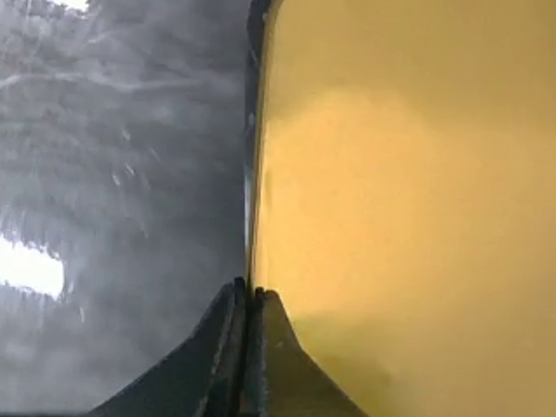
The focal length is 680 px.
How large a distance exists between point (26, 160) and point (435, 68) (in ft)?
0.374

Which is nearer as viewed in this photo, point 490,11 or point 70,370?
point 490,11

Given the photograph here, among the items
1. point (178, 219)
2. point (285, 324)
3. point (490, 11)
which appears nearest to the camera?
point (285, 324)

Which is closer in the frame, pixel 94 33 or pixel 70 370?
pixel 94 33

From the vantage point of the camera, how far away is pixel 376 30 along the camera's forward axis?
0.170m

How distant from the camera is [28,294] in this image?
0.200 m

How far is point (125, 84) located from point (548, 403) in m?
0.172

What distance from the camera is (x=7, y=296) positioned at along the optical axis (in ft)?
0.653

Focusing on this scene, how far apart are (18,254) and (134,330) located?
0.136 ft

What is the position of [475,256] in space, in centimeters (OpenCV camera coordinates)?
(5.9, 1.4, 20.1)

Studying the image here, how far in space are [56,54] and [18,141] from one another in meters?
0.026

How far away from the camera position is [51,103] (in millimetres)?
186

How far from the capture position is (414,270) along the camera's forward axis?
0.195 metres

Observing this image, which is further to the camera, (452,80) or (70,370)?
(70,370)

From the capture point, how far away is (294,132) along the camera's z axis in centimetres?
16.9

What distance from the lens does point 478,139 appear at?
191mm

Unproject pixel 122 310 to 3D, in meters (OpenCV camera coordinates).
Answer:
(-0.047, 0.031, 0.207)

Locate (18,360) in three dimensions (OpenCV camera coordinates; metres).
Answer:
(-0.079, 0.046, 0.205)

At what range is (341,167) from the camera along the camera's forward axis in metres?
0.176

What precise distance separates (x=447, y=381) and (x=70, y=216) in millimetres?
125

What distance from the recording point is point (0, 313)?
200mm

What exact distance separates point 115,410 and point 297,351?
0.033m

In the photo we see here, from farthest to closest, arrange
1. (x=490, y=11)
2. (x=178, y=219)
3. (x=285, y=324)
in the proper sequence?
(x=178, y=219), (x=490, y=11), (x=285, y=324)
